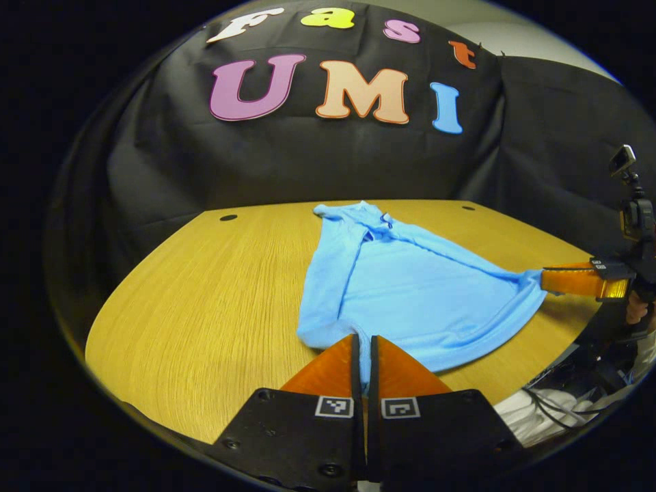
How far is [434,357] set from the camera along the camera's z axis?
0.149 metres

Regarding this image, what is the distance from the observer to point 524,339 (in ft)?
0.465

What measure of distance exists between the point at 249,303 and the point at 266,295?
0.026 m

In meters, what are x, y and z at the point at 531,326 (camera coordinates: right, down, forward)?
(0.229, 0.109, 0.153)

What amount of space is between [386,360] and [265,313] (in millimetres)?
164

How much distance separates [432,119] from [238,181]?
742mm

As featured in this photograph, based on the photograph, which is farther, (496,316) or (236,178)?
(236,178)

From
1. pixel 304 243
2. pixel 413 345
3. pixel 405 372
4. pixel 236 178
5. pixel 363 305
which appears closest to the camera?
pixel 405 372

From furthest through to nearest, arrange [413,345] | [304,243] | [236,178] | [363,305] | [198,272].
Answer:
1. [236,178]
2. [304,243]
3. [198,272]
4. [363,305]
5. [413,345]

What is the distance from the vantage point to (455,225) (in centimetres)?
49.1

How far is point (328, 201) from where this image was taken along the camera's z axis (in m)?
0.728

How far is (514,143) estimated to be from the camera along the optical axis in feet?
2.041

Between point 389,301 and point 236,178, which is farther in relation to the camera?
point 236,178

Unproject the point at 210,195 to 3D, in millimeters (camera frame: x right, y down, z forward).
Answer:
(-410, -192, 658)

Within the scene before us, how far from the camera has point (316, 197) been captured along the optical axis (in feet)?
2.346

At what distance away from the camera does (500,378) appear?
111mm

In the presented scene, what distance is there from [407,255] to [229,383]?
1.045 feet

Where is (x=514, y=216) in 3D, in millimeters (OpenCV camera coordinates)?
(864, -171, 741)

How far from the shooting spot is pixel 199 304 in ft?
0.792

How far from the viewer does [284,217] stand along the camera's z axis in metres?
0.571

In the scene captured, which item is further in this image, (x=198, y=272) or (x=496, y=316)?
(x=198, y=272)

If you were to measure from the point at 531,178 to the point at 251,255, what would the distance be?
1091mm
